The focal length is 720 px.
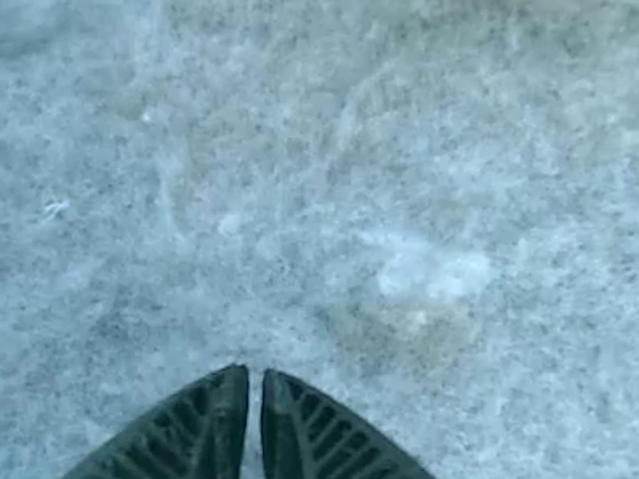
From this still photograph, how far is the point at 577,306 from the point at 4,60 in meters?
0.13

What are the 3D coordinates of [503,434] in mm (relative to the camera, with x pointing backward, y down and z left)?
(-134, 36, -34)

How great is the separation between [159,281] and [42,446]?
0.125 ft

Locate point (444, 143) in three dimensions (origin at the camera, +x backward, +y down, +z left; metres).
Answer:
(-0.144, -0.019, -0.025)

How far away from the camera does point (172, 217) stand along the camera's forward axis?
0.14 meters

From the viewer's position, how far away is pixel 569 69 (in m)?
0.14

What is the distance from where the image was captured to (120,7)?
15.1cm

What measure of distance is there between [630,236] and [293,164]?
0.217ft

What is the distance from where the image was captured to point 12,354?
140 mm

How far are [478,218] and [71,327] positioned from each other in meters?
0.08

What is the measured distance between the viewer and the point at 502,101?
0.14 meters

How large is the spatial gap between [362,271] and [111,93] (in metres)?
0.06

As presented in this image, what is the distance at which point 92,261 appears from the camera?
0.14 meters

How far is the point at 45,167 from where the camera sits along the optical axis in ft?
0.48

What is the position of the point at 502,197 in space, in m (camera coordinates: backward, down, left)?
(-0.141, -0.008, -0.036)

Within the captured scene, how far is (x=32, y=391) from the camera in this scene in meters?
0.14

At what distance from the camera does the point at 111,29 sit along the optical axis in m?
0.15

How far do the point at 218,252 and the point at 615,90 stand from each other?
0.276ft
